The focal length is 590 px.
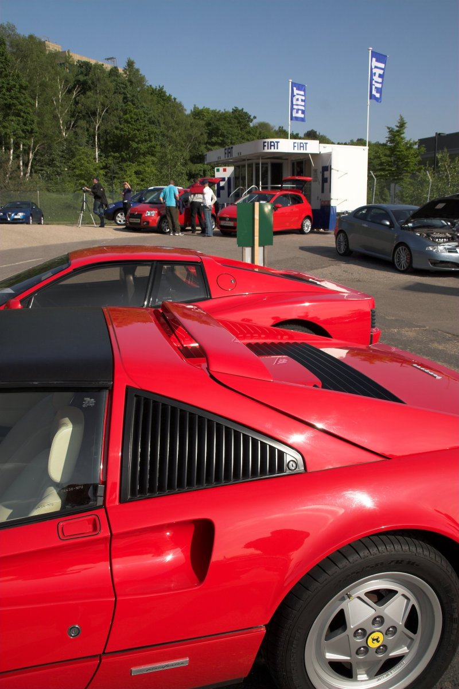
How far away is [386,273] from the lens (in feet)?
45.8

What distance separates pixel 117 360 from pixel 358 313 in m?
3.73

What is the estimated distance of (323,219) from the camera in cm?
2331

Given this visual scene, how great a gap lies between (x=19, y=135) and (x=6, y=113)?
2.08 meters

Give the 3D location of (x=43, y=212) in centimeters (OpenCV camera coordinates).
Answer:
(-1003, -710, 3166)

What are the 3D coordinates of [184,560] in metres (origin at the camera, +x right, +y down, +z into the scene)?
(-0.14, 0.66, 1.80)

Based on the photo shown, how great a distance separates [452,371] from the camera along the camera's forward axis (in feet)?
11.0

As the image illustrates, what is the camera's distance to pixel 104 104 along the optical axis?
66125mm

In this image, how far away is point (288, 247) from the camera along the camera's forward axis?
18.3 meters

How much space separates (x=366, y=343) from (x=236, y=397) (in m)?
3.81

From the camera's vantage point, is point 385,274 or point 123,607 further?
point 385,274

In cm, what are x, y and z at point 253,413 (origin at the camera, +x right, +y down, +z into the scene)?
(8, 23, 198)

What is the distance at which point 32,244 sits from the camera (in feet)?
63.9

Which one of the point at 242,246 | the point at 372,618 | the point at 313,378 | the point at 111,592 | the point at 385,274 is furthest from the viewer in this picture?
the point at 385,274

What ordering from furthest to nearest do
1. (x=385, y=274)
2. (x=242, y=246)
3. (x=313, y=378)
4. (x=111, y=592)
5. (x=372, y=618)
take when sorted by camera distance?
(x=385, y=274), (x=242, y=246), (x=313, y=378), (x=372, y=618), (x=111, y=592)

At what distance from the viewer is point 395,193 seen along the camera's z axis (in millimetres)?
28781

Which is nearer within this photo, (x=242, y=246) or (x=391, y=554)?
(x=391, y=554)

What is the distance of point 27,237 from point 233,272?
16850 millimetres

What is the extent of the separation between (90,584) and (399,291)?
423 inches

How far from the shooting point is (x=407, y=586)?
2.03 m

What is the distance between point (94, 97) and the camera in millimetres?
65125

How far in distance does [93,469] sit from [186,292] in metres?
3.51

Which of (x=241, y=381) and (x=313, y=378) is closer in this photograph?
(x=241, y=381)
